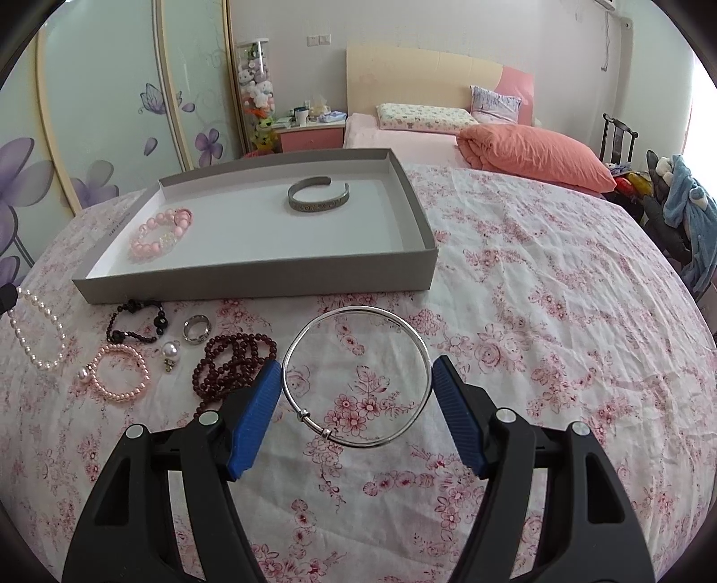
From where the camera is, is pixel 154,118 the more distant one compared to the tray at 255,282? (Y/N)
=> Y
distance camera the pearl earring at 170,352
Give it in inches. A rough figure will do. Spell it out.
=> six inches
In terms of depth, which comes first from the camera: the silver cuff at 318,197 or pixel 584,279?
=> pixel 584,279
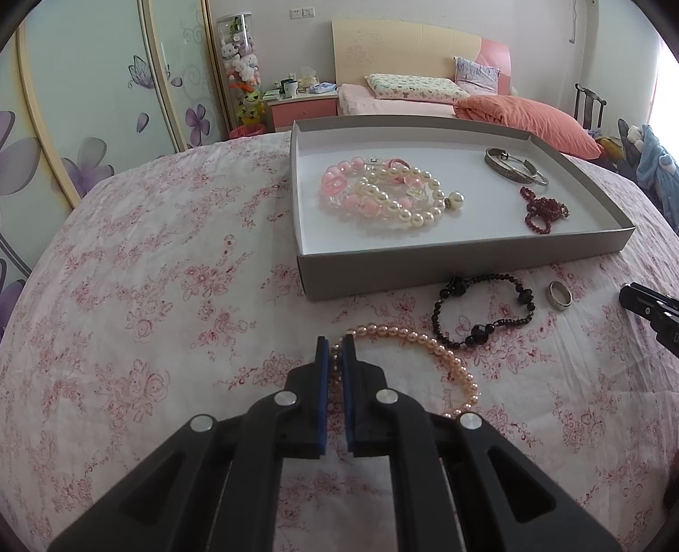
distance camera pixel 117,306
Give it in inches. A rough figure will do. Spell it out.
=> six inches
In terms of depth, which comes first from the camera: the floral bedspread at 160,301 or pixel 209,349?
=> pixel 209,349
